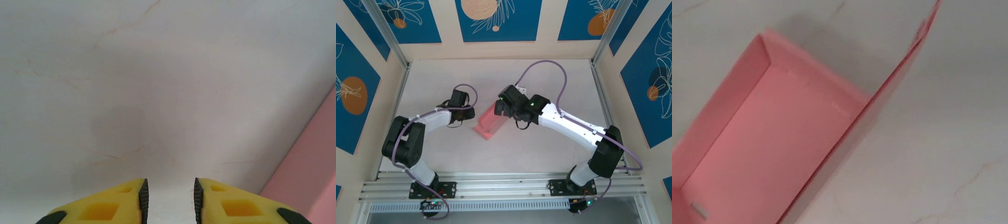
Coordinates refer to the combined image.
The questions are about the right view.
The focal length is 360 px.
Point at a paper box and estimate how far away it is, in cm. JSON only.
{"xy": [768, 145], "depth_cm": 29.5}
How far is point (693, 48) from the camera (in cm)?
32.4
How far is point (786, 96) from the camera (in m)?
0.295
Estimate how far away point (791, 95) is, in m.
0.294
